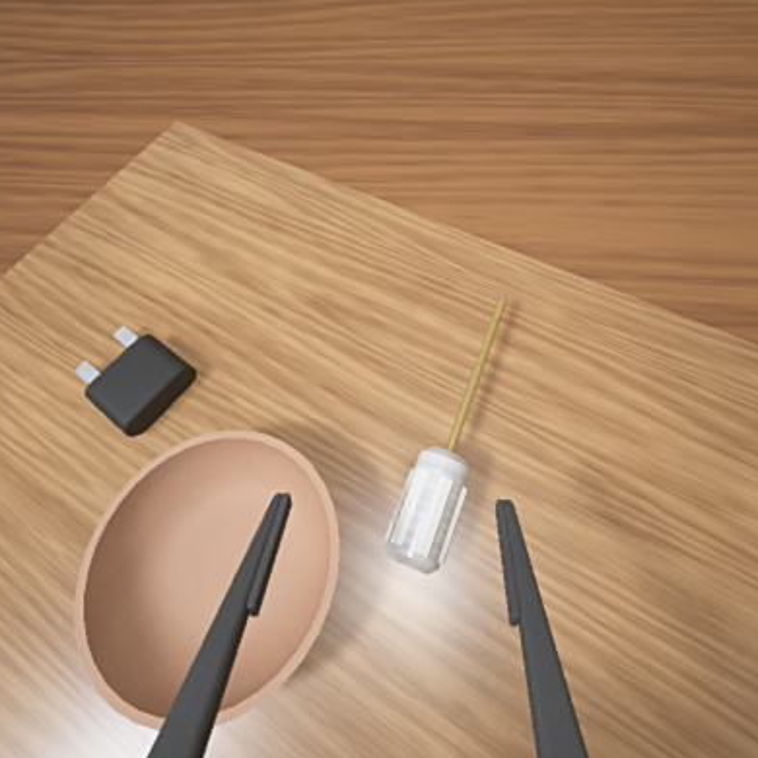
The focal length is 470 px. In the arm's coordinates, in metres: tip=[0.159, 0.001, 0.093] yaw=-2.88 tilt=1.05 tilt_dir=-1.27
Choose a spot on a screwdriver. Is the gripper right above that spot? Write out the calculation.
Screwdriver: pixel (436, 488)
Going straight down, the gripper lands at: (403, 513)
Gap right in the image ~ 0.012 m
Gap up in the image ~ 0.008 m
Image right, in the arm's axes = (cos(yaw), sin(yaw)) = (cos(-2.88), sin(-2.88)) = (-0.966, -0.259)
Image up, in the arm's axes = (-sin(yaw), cos(yaw)) = (0.259, -0.966)
Move = gap right * image right + gap up * image up = 0.012 * (-0.966, -0.259) + 0.008 * (0.259, -0.966) = (-0.010, -0.011) m
Goal = tip + move = (0.159, 0.001) + (-0.010, -0.011) = (0.149, -0.010) m
Length of the move = sqrt((-0.010)**2 + (-0.011)**2) = 0.015 m
Lined up (within 0.02 m)? 0.015 < 0.02, so yes
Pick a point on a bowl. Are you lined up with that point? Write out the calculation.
Bowl: pixel (189, 566)
Going straight down, the gripper lands at: (403, 513)
Gap right in the image ~ -0.082 m
Gap up in the image ~ -0.019 m
Image right, in the arm's axes = (cos(yaw), sin(yaw)) = (cos(-2.88), sin(-2.88)) = (-0.966, -0.259)
Image up, in the arm's axes = (-sin(yaw), cos(yaw)) = (0.259, -0.966)
Move = gap right * image right + gap up * image up = -0.082 * (-0.966, -0.259) + (-0.019) * (0.259, -0.966) = (0.074, 0.040) m
Goal = tip + move = (0.159, 0.001) + (0.074, 0.040) = (0.233, 0.041) m
Length of the move = sqrt(0.074**2 + 0.040**2) = 0.084 m
Lined up (within 0.02 m)? 0.084 >= 0.02, so no
